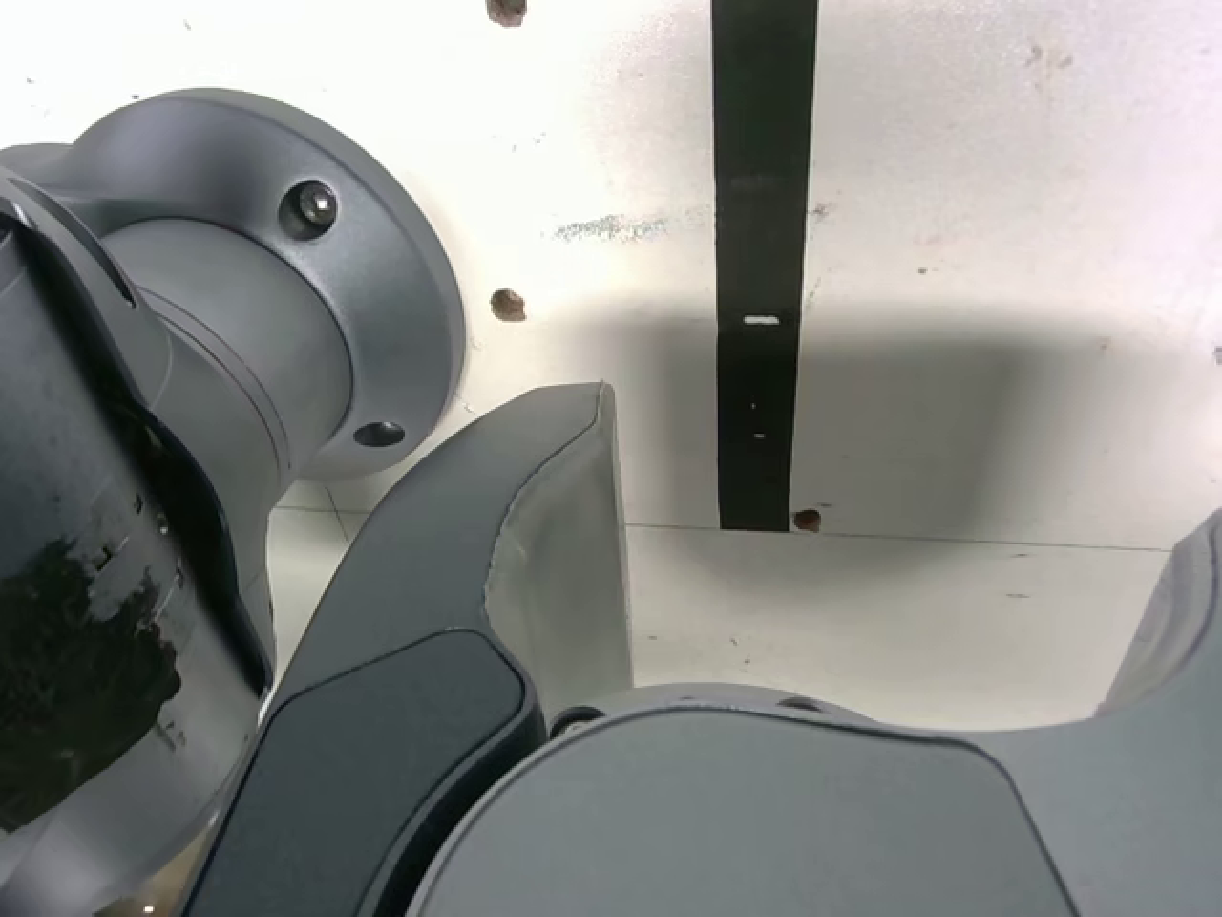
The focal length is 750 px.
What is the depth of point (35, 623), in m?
0.11
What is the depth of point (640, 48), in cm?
14.9
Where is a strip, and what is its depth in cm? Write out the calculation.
Position in the image: (760, 268)
Edge pixels: (716, 266), (802, 266)
Size in pixels = 802 − 716 = 86 px
Physical size ≈ 2.0 cm
Depth = focal length × physical size ÷ size in pixels = 750 × 2.0 ÷ 86 = 17.4 cm
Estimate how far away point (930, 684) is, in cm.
25.0
